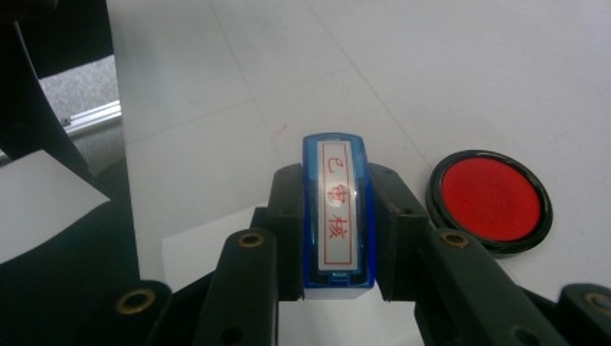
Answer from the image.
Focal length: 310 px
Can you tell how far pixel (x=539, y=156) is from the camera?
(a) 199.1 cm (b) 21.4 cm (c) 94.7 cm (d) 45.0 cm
b
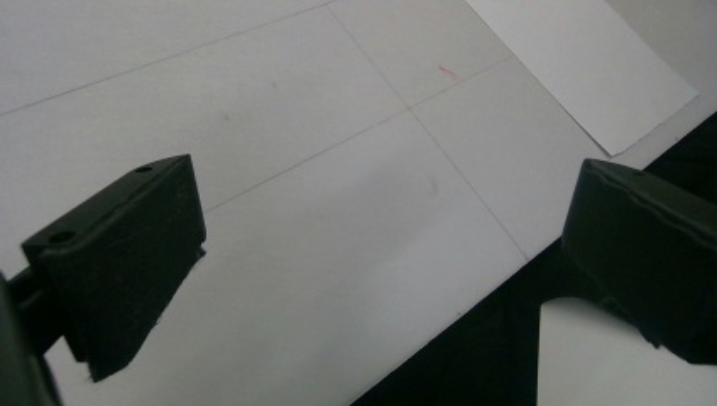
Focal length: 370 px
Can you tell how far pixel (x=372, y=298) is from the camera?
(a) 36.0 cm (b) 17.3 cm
b
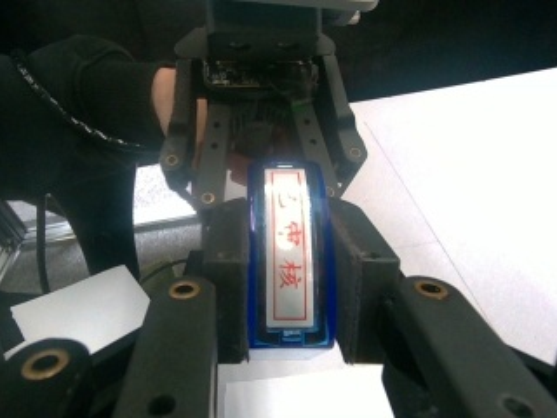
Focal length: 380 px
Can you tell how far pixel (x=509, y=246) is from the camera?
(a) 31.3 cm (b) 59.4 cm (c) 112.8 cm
a
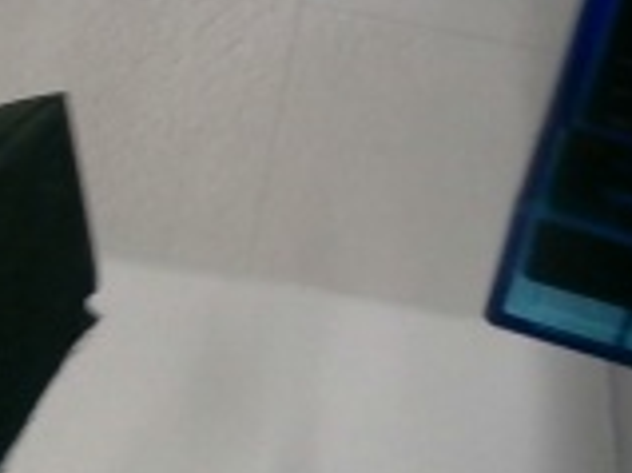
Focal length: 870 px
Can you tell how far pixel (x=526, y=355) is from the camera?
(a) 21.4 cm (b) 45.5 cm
a
